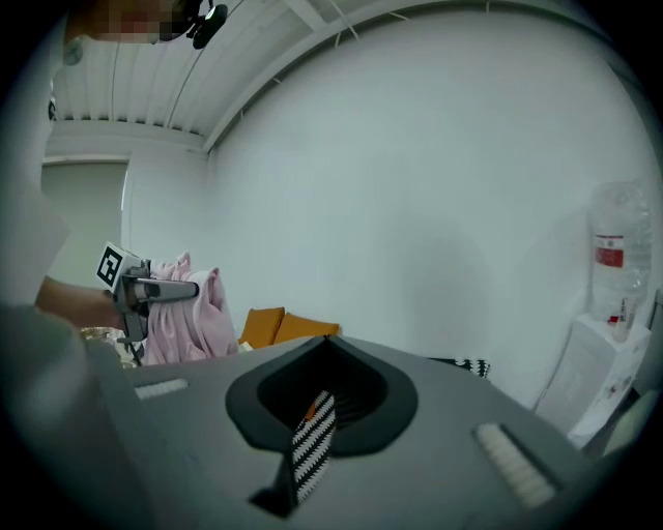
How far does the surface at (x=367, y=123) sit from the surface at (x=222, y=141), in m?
2.157 m
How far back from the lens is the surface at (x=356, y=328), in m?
0.924 m
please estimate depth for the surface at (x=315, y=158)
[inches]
36.8 in
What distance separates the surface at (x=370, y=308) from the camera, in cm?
87.0 cm
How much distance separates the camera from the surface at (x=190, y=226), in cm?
167.2 cm
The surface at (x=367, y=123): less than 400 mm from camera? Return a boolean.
false
